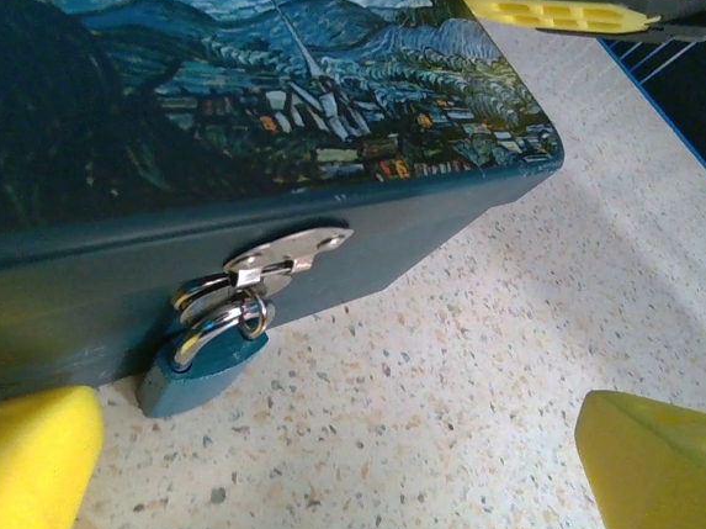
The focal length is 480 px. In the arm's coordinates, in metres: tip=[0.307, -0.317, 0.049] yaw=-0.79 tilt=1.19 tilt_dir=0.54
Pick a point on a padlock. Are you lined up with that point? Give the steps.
Padlock: at (198, 363)
Going straight down, the gripper lands at: (261, 454)
Gap right in the image ≈ -0.026 m
Gap up in the image ≈ 0.009 m
Image right, in the arm's axes = (cos(yaw), sin(yaw)) = (cos(-0.79), sin(-0.79)) = (0.704, -0.710)
Image up, in the arm's axes = (-sin(yaw), cos(yaw)) = (0.710, 0.704)
Move = gap right × image right + gap up × image up = -0.026 × (0.704, -0.710) + 0.009 × (0.710, 0.704) = (-0.012, 0.025) m
New position = tip + move = (0.307, -0.317) + (-0.012, 0.025) = (0.295, -0.292) m
Distance to move = √((-0.012)² + 0.025²) = 0.028 m
Lined up (within 0.02 m)? 0.028 ≥ 0.02, so no
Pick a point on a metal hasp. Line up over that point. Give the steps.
Metal hasp: at (291, 253)
Going straight down, the gripper lands at: (261, 454)
Gap right in the image ≈ -0.023 m, ignoring height (the point only appears right of the landing spot because of the viewpoint)
Gap up in the image ≈ 0.015 m
Image right, in the arm's axes = (cos(yaw), sin(yaw)) = (cos(-0.79), sin(-0.79)) = (0.704, -0.710)
Image up, in the arm's axes = (-sin(yaw), cos(yaw)) = (0.710, 0.704)
Move = gap right × image right + gap up × image up = -0.023 × (0.704, -0.710) + 0.015 × (0.710, 0.704) = (-0.006, 0.027) m
New position = tip + move = (0.307, -0.317) + (-0.006, 0.027) = (0.301, -0.290) m
Distance to move = √((-0.006)² + 0.027²) = 0.028 m
Lined up to begin with (within 0.02 m)? 0.028 ≥ 0.02, so no
